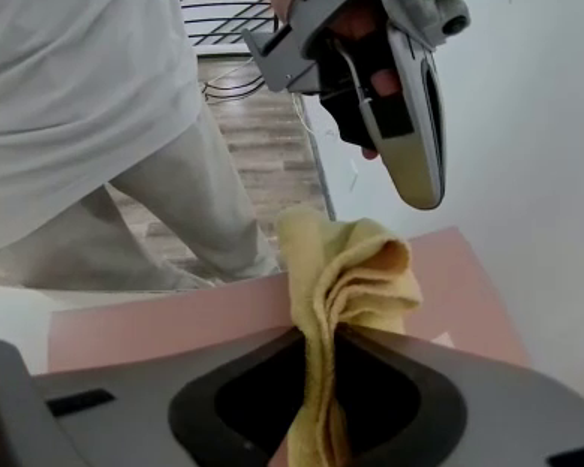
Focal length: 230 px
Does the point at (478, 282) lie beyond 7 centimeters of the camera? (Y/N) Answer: Y
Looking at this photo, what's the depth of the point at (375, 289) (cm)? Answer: The point at (375, 289) sits about 10.5 centimeters away.
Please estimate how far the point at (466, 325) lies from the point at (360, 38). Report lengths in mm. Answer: Around 193 millimeters, point to point.
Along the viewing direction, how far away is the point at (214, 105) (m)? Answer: About 1.762 meters.
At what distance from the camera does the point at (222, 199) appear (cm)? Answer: Somewhere near 44.1 centimeters.
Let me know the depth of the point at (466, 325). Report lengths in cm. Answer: Roughly 12.7 centimeters.
